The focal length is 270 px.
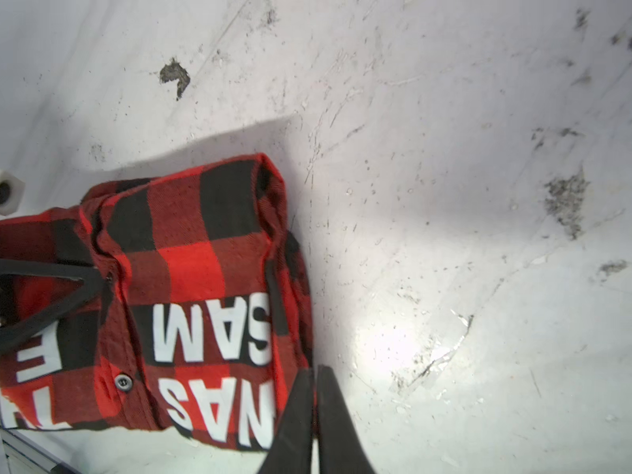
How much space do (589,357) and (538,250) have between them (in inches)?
2.06

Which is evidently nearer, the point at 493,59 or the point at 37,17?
the point at 493,59

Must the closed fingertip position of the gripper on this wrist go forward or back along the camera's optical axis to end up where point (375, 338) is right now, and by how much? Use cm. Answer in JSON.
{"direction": "forward", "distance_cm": 7.4}

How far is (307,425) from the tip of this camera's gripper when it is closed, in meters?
0.026

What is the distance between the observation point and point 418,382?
0.163m

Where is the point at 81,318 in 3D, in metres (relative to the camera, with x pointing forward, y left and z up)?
(0.196, 0.174, -0.056)

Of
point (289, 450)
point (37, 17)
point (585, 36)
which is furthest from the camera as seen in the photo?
point (37, 17)

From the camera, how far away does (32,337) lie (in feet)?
0.613

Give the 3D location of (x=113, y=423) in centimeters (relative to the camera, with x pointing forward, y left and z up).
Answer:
(20.1, 15.3, -13.1)

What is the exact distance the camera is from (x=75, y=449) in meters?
0.375

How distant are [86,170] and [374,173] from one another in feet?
0.942

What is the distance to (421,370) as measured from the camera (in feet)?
0.529

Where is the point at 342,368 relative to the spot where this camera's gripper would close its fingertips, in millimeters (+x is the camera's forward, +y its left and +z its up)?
(87, -20, -35)

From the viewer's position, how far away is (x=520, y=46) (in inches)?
4.70

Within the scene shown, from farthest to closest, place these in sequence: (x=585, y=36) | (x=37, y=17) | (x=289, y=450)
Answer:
(x=37, y=17) → (x=585, y=36) → (x=289, y=450)

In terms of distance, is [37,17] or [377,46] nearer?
[377,46]

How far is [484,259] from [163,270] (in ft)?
0.630

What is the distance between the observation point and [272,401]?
160 mm

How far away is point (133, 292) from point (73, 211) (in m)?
0.080

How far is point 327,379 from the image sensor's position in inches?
3.41

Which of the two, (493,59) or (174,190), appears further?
(174,190)

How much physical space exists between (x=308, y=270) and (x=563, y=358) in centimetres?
13.9

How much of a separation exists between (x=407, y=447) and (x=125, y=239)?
8.85 inches

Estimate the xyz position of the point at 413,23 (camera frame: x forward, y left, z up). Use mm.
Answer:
(134, -50, 102)

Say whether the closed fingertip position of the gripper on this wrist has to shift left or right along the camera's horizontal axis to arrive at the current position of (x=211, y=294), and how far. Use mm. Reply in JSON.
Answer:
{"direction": "left", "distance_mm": 64}

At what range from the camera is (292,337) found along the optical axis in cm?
15.8

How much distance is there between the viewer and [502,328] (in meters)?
0.141
